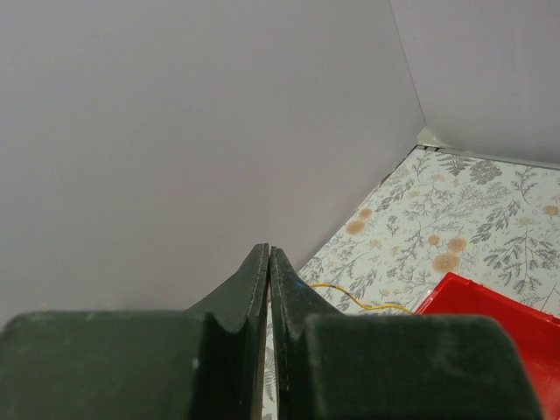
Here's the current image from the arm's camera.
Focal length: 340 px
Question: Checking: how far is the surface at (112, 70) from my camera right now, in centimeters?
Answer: 44.2 centimeters.

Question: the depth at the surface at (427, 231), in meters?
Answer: 0.613 meters.

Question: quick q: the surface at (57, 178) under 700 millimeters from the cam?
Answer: Yes.

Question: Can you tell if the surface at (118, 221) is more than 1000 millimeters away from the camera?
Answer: No.

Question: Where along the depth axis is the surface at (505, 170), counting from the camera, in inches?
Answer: 24.3 inches.

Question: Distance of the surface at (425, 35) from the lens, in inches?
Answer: 25.2 inches.

